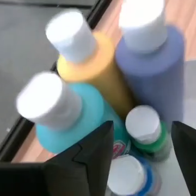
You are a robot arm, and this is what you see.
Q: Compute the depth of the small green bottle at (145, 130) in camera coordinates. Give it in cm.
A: About 12.5 cm
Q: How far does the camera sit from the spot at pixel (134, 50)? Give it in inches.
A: About 4.1 in
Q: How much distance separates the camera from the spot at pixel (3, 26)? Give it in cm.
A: About 249.2 cm
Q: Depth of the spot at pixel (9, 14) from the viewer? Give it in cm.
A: About 260.3 cm
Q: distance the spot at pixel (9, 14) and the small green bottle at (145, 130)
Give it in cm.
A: About 299.0 cm
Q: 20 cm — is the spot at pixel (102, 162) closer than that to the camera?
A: Yes
